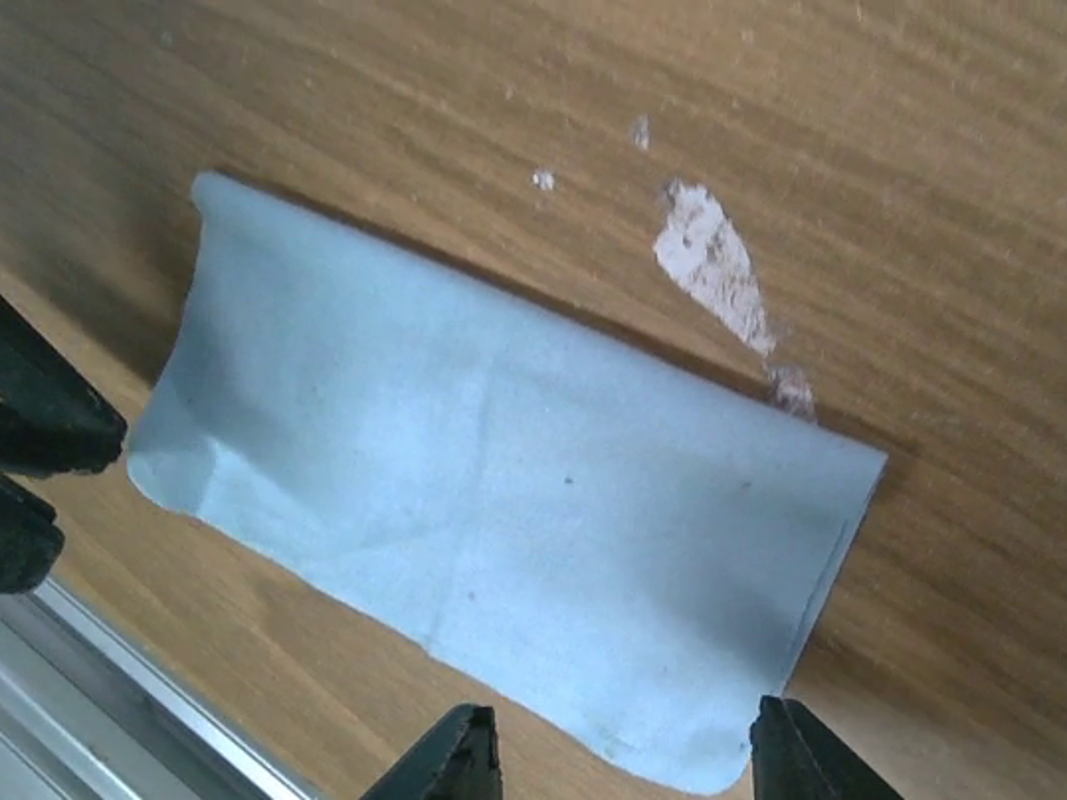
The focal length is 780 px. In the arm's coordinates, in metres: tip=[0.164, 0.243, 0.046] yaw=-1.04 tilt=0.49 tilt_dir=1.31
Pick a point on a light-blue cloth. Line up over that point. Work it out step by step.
Light-blue cloth: pixel (604, 533)
Spot straight below the gripper: (703, 650)
Gap right in the picture ≈ -0.018 m
Gap up in the picture ≈ 0.020 m
Picture right, in the arm's axes = (cos(yaw), sin(yaw)) = (cos(-1.04), sin(-1.04)) = (0.506, -0.862)
Picture up, in the arm's axes = (-sin(yaw), cos(yaw)) = (0.862, 0.506)
Move = gap right × picture right + gap up × picture up = -0.018 × (0.506, -0.862) + 0.020 × (0.862, 0.506) = (0.008, 0.026) m
Target = tip + move = (0.164, 0.243) + (0.008, 0.026) = (0.172, 0.269) m
Length of the move = √(0.008² + 0.026²) = 0.027 m
Lined up before the move (within 0.02 m)? 0.027 ≥ 0.02, so no
